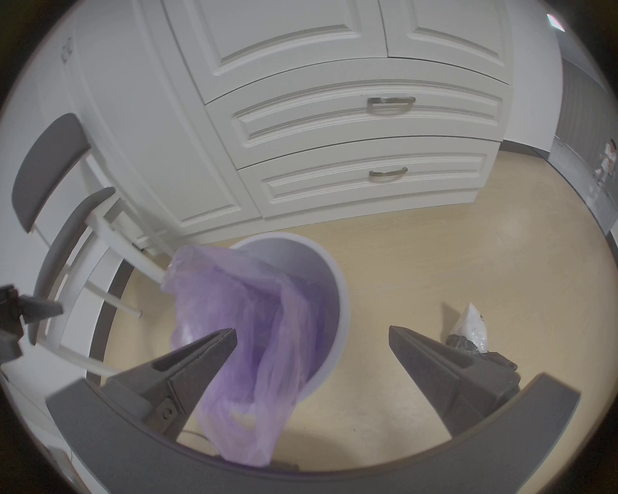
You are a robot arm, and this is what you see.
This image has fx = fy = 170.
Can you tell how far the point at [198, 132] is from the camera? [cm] 30.8 cm
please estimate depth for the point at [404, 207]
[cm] 51.9 cm
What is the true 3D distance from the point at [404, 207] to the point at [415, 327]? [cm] 38.9 cm
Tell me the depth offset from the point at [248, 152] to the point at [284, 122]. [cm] -5.3 cm
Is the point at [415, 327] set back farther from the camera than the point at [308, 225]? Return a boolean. false
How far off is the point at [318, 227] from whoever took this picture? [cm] 57.2 cm
